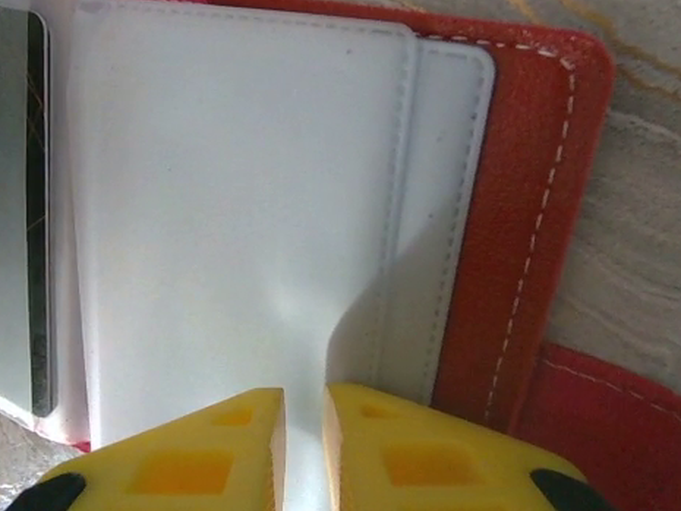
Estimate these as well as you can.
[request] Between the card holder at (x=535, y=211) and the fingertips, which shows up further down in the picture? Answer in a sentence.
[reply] In the picture, the fingertips appear further down.
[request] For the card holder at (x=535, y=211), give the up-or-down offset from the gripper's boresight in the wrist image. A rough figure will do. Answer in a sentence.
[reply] In the eye-in-hand camera, the up/down gap between the gripper's aim and the card holder at (x=535, y=211) is 4 cm up.
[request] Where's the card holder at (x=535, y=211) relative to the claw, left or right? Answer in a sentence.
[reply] Relative to the end effector, the card holder at (x=535, y=211) falls on the right.
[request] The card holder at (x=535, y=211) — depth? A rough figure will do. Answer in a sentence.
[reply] Along the camera's viewing axis, the card holder at (x=535, y=211) is 7 cm out.
